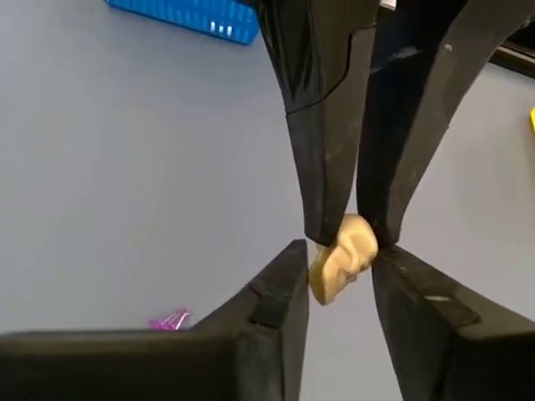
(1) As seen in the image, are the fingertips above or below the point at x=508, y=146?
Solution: The fingertips appear below the point at x=508, y=146 in the image.
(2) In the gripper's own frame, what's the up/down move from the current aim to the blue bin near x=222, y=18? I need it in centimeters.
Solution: 9.2 cm up in the wrist view.
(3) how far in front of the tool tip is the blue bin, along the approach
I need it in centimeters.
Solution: Something like 23.8 cm.
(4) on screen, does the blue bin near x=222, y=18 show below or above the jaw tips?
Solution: The blue bin near x=222, y=18 appears above the jaw tips in the frame.
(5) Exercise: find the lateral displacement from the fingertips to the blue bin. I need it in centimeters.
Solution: Estimate: 8.0 cm to the left.
